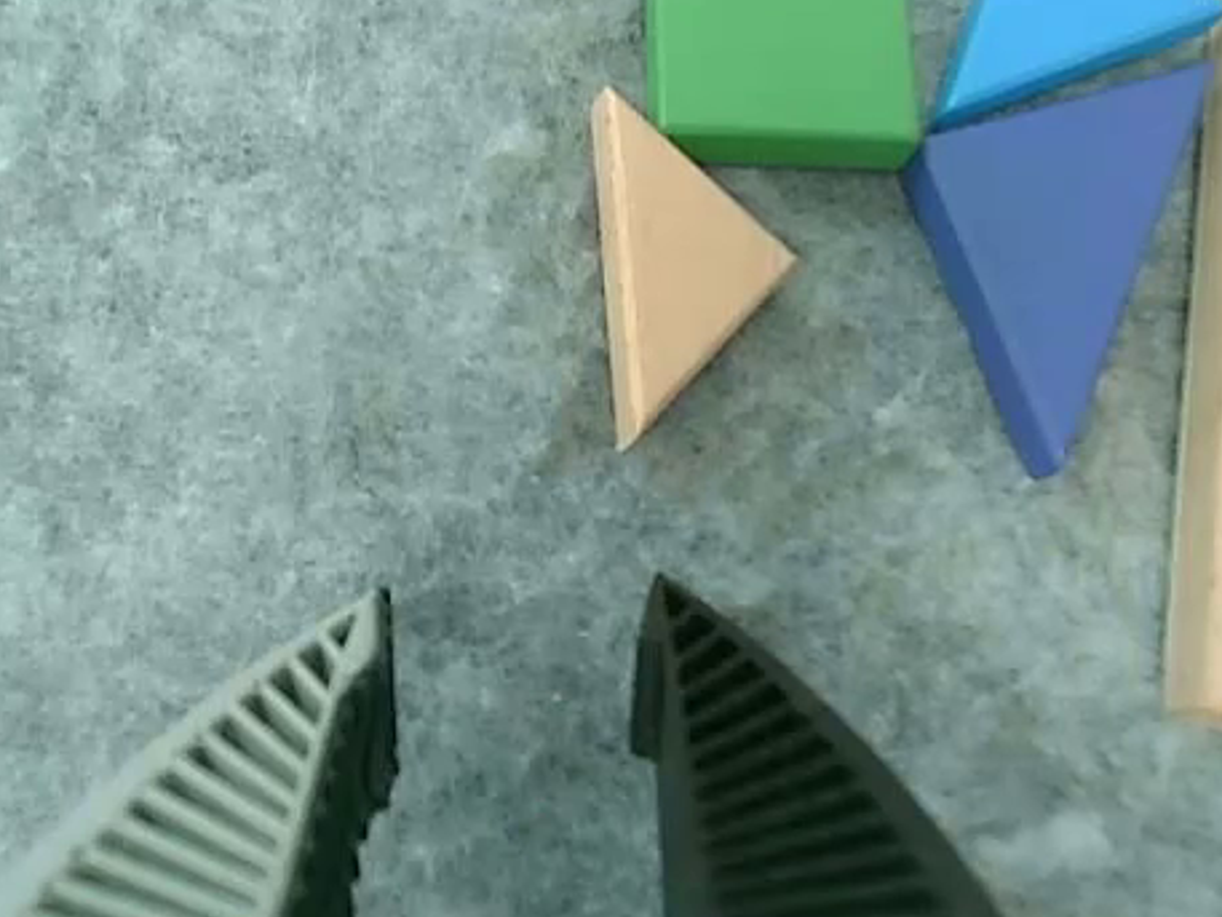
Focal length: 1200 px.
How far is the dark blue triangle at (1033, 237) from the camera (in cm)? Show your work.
Real span ≈ 3.1 cm
Endpoints: (906, 190), (1132, 274)
Apparent span = sqrt((1132 - 906)^2 + (274 - 190)^2) = 241 px
Depth = focal length * real span / apparent span = 1200 * 3.1 / 241 = 15.4 cm
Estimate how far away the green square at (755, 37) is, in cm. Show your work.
Real span ≈ 3.5 cm
Endpoints: (648, 37), (907, 37)
Apparent span = 907 - 648 = 259 px
Depth = focal length * real span / apparent span = 1200 * 3.5 / 259 = 16.2 cm
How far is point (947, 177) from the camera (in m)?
0.16
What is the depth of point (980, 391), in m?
0.16
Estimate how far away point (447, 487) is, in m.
0.15
